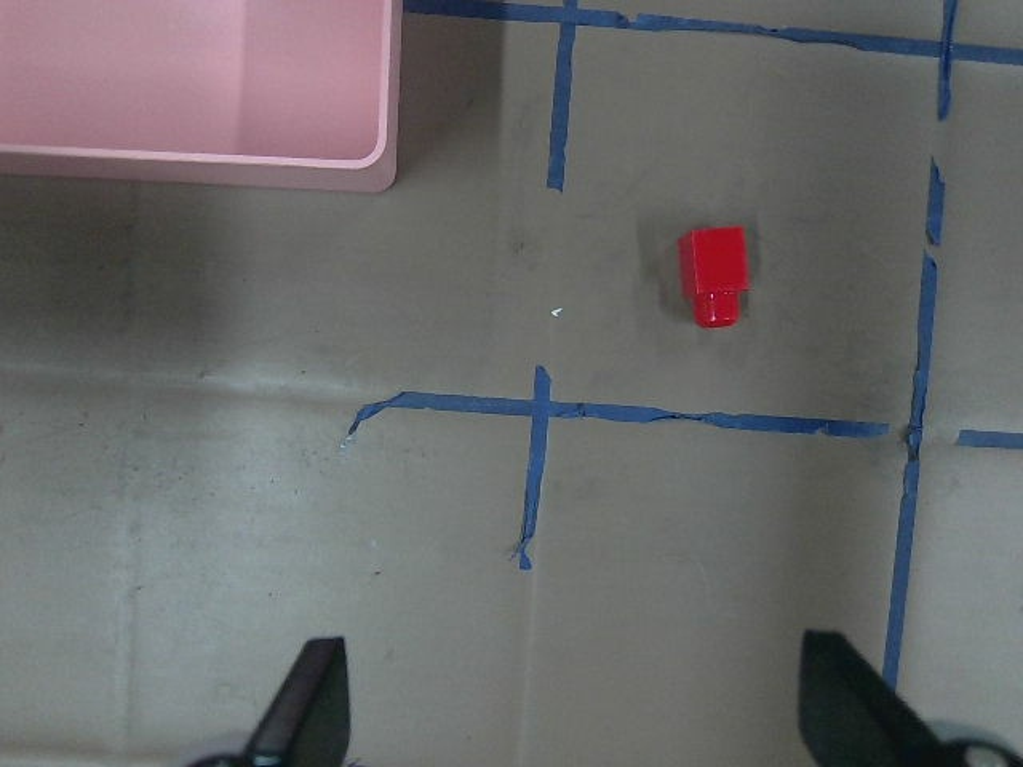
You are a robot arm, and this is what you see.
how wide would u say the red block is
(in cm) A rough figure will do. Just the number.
4
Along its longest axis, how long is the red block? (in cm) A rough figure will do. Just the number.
6
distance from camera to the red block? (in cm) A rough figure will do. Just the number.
43
